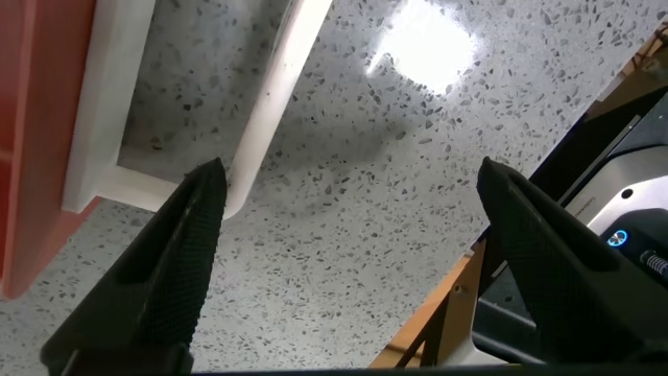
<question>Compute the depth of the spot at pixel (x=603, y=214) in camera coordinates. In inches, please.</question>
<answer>About 9.5 in from the camera.</answer>
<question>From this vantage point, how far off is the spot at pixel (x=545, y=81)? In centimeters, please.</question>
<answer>15.7 cm or so.</answer>
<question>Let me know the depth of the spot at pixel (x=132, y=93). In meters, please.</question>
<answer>Around 0.132 m.</answer>
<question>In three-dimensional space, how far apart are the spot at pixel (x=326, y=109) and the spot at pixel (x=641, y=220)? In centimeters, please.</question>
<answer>26.2 cm</answer>
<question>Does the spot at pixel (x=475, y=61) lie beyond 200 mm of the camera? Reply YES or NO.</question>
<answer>NO</answer>
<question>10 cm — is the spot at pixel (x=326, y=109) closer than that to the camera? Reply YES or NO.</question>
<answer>NO</answer>
